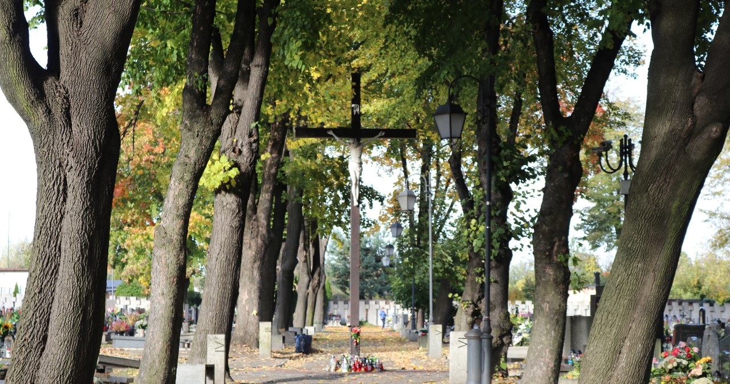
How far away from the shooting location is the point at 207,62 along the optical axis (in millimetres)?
10945

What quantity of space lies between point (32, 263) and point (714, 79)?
589 centimetres

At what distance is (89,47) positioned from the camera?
7.28m

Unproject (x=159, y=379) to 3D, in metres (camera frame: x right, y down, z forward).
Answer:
(-2.42, 2.21, 10.61)

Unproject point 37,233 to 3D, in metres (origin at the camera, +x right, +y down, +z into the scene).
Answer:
(-2.55, 0.33, 7.01)

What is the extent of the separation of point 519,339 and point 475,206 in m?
11.5

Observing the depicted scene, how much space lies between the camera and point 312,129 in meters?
18.8

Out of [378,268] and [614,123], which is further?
[378,268]

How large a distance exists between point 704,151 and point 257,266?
17.3 metres

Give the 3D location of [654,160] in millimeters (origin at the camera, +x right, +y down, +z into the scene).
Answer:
(2531, -277, 7879)

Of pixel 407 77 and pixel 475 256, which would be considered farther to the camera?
pixel 407 77

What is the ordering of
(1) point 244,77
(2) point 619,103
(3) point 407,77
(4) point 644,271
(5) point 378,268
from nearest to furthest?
(4) point 644,271 < (1) point 244,77 < (3) point 407,77 < (2) point 619,103 < (5) point 378,268

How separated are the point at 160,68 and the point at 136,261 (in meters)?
31.5

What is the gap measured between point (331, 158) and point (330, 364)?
1042 cm

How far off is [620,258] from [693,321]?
132ft

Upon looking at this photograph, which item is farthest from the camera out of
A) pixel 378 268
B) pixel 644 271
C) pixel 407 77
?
pixel 378 268

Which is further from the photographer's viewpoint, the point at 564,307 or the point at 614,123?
the point at 614,123

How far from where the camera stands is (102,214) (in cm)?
720

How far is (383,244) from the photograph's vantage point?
2820 inches

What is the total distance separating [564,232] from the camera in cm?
1230

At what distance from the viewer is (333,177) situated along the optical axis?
91.9 ft

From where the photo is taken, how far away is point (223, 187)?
13547 millimetres

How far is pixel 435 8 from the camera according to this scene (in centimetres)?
1492
